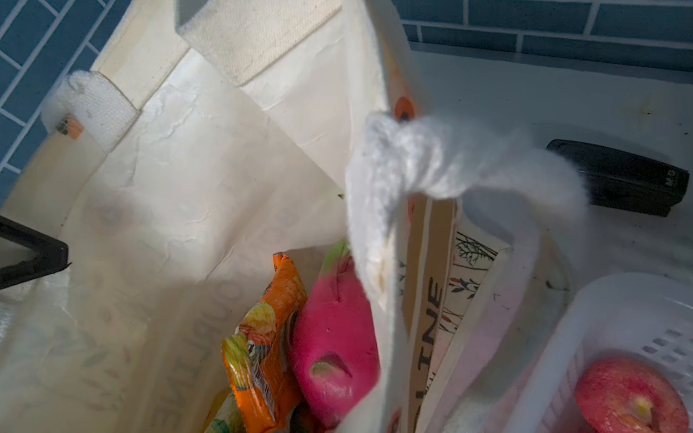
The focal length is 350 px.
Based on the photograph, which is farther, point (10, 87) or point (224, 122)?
point (10, 87)

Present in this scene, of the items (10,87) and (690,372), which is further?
(10,87)

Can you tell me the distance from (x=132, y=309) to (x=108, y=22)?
55.7 centimetres

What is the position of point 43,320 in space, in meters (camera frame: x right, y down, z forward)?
(-0.177, 0.057, 0.187)

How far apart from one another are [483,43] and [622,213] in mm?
255

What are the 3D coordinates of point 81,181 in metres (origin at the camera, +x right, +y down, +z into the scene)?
(-0.158, -0.019, 0.198)

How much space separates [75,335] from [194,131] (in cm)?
14.4

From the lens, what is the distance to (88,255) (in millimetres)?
208

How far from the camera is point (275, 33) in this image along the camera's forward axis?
13.1cm

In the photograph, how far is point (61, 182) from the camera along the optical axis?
0.193m

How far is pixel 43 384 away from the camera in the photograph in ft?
0.612

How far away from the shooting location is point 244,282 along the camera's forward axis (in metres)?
0.281

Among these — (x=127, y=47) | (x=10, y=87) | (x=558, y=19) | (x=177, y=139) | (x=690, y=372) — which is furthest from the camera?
(x=10, y=87)

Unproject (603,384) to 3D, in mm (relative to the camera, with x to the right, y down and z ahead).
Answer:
(173, 108, 253)

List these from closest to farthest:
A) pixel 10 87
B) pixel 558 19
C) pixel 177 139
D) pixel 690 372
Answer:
pixel 177 139 < pixel 690 372 < pixel 558 19 < pixel 10 87

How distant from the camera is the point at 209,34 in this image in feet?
0.436

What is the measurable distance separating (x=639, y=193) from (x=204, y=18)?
0.353 metres

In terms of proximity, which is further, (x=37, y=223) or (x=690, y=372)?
(x=690, y=372)

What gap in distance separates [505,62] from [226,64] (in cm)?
39.8

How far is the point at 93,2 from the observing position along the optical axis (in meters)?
0.554

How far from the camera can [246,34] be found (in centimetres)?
13.2

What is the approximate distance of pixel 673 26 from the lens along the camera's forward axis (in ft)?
1.230

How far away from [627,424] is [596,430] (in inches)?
0.89
